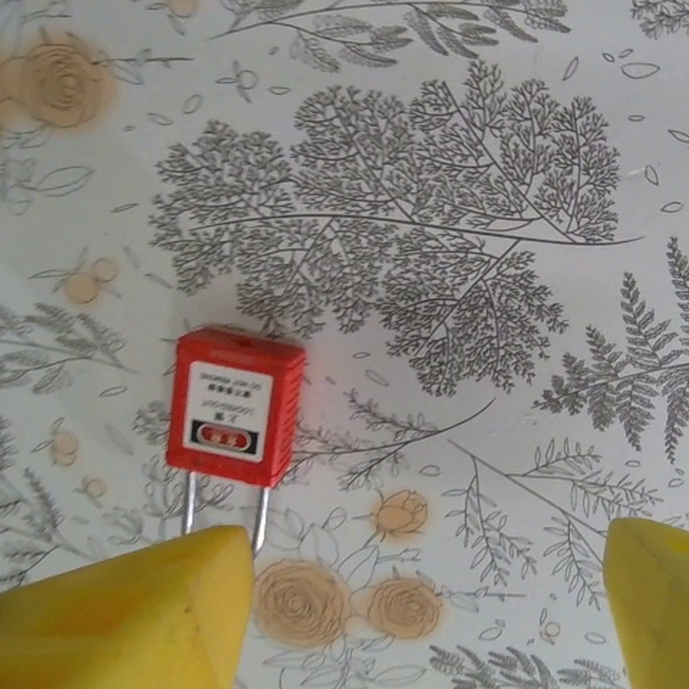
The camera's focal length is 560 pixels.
Which direction, left or right, would a camera pan that heads away from the red padlock?
right

If a crop mistakenly cut the red padlock out of the photo, which half was kept, left or right?
right

